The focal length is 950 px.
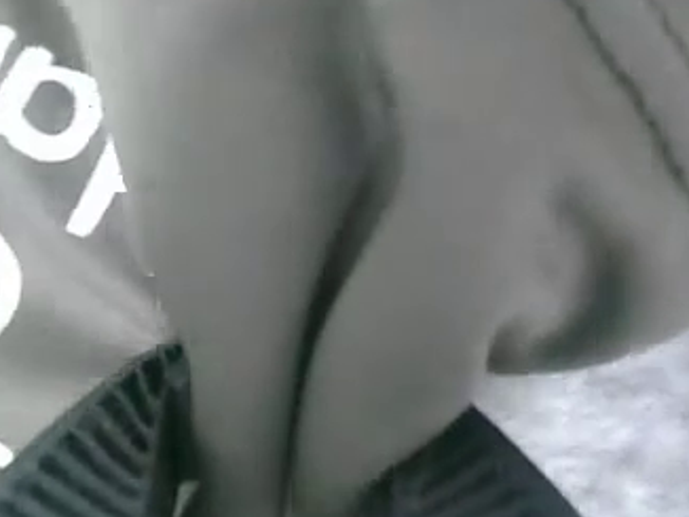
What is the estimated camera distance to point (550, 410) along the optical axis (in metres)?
0.19

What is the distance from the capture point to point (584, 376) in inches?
7.20

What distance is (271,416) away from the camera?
0.413 feet

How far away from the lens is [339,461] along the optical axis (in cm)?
12.0

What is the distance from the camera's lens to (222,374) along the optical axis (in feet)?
0.41

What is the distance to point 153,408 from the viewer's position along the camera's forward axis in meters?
0.11

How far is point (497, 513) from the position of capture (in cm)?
9.9
